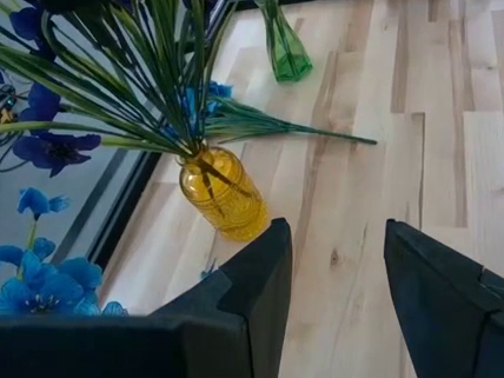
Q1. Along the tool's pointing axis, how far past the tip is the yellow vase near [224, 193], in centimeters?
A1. 25.0cm

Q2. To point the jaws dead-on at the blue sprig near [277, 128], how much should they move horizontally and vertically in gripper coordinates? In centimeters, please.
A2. left: 4.8cm; down: 6.8cm

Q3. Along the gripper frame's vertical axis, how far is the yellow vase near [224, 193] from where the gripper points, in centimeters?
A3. down: 9.6cm

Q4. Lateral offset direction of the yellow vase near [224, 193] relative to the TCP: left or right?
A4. left

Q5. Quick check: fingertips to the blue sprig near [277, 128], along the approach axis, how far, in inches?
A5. 15.7in

